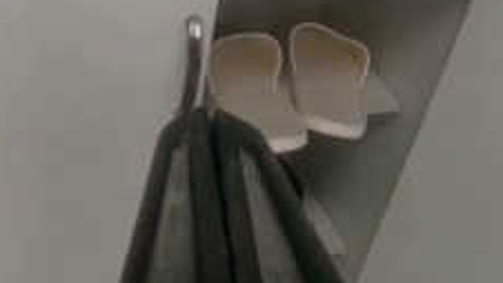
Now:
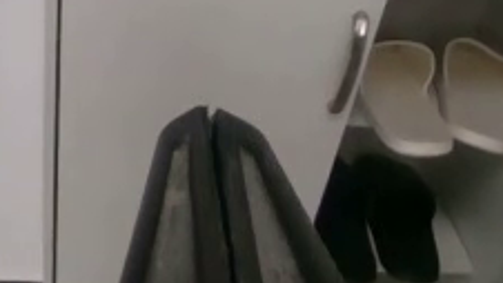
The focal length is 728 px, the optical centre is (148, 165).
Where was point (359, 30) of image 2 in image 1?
[194, 33]
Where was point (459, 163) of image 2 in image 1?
[319, 149]
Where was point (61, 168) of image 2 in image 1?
out of view
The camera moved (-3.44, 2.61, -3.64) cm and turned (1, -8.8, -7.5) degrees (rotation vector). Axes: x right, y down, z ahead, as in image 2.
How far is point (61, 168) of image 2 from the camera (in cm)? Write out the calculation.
Same point in image 1: out of view, so can't triangulate
Estimated depth ≈ 56.6 cm
